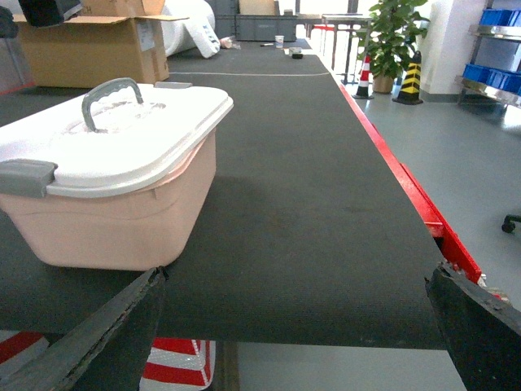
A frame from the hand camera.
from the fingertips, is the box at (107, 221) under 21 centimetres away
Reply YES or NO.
NO

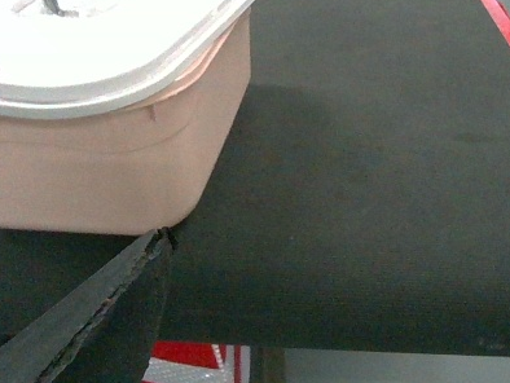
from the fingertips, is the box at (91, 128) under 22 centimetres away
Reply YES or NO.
NO

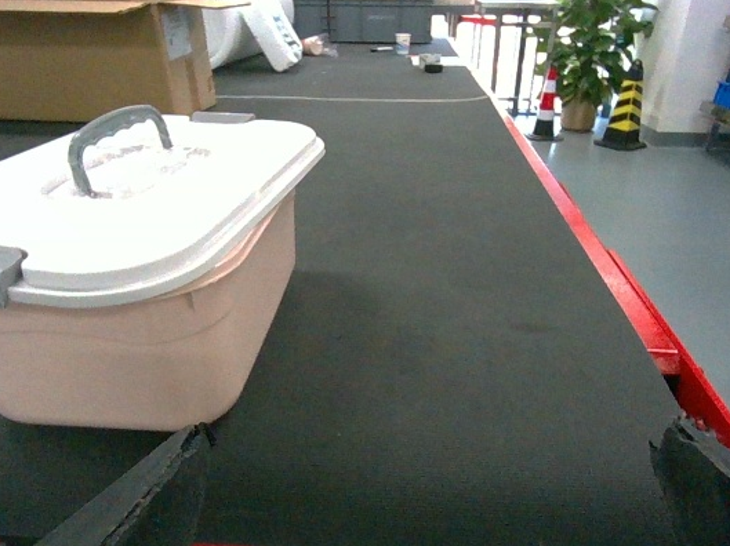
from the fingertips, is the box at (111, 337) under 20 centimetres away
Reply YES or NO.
NO

